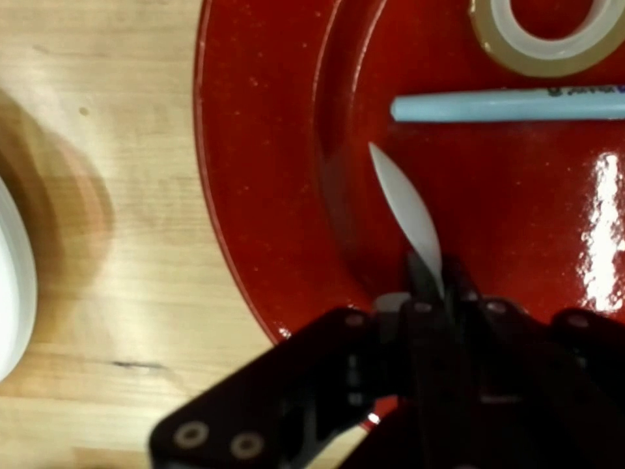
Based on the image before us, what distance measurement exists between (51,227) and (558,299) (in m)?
0.198

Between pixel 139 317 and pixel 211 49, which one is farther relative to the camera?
pixel 139 317

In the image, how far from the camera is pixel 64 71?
175 millimetres

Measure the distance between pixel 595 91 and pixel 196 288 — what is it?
0.158 meters

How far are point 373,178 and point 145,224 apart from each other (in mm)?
92

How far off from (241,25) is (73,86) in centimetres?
7.5

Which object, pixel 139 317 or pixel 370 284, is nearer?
pixel 370 284

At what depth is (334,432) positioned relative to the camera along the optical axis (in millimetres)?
113

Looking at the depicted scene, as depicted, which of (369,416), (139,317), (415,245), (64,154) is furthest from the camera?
(139,317)

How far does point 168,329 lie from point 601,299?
0.171 m

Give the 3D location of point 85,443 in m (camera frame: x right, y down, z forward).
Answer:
(-0.109, 0.101, 0.239)

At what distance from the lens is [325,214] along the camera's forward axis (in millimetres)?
163

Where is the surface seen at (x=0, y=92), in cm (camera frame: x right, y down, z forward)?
(-11.3, -5.2, 18.2)

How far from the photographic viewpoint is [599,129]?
0.147 metres

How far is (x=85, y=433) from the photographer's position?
0.236 metres

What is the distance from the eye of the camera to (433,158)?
15.9 cm

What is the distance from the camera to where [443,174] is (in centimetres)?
16.0

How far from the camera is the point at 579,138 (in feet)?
0.488

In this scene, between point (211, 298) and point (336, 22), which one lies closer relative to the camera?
point (336, 22)

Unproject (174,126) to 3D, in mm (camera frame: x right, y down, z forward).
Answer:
(-49, -39, 175)

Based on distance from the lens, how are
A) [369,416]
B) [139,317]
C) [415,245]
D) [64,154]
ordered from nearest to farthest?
[369,416] < [415,245] < [64,154] < [139,317]

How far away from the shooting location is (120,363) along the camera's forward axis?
21.8cm

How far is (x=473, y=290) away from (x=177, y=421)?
8.8cm
